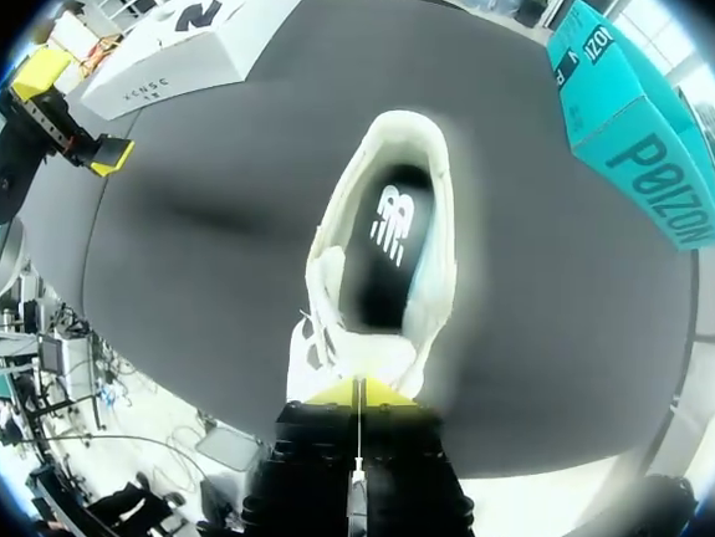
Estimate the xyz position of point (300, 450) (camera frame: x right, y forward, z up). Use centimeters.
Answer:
(-1.8, 6.6, -5.6)

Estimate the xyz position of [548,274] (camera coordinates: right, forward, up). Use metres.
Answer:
(0.203, 0.225, -0.003)

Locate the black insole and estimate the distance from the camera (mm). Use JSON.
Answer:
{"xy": [391, 230], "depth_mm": 203}

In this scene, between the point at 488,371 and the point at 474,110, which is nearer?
the point at 488,371

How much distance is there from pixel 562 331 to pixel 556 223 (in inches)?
4.76

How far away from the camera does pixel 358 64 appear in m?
0.26

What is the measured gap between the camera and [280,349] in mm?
233

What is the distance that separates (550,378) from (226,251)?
37.4cm

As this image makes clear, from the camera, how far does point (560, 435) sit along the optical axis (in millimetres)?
204

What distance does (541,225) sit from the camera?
0.754ft

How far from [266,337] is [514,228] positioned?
0.880 ft

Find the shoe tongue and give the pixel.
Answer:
(346, 353)

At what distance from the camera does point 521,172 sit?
0.24 metres

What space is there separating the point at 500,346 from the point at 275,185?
275mm

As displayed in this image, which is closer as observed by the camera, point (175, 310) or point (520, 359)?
point (520, 359)

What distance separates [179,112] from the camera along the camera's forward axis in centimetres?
27.0

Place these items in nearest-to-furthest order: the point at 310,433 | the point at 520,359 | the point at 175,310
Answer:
the point at 310,433 < the point at 520,359 < the point at 175,310

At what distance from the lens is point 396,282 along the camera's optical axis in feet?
0.69

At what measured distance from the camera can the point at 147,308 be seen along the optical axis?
0.25 m
